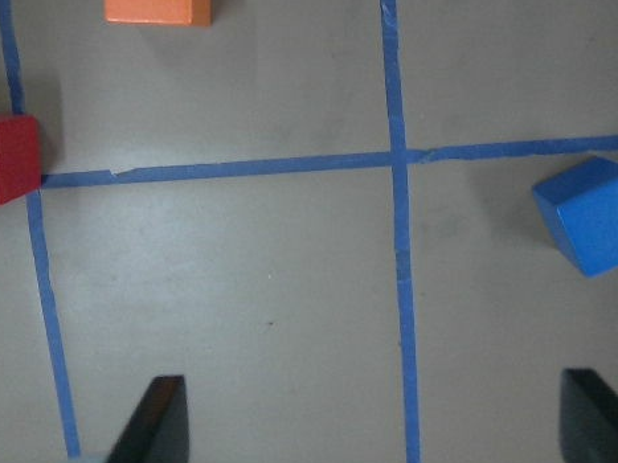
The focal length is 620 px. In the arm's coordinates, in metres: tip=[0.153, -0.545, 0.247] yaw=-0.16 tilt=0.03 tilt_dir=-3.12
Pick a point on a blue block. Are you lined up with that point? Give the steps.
Blue block: at (596, 210)
Spot straight below the gripper: (356, 207)
Error right in the image ≈ 0.135 m
Error up in the image ≈ 0.006 m
Image right, in the arm's axes = (cos(yaw), sin(yaw)) = (cos(-0.16), sin(-0.16)) = (0.987, -0.159)
Image up, in the arm's axes = (-sin(yaw), cos(yaw)) = (0.159, 0.987)
Move = error right × image right + error up × image up = 0.135 × (0.987, -0.159) + 0.006 × (0.159, 0.987) = (0.134, -0.016) m
Goal = tip + move = (0.153, -0.545) + (0.134, -0.016) = (0.287, -0.561) m
Length of the move = √(0.134² + (-0.016)²) = 0.135 m
Lined up (within 0.02 m)? 0.135 ≥ 0.02, so no
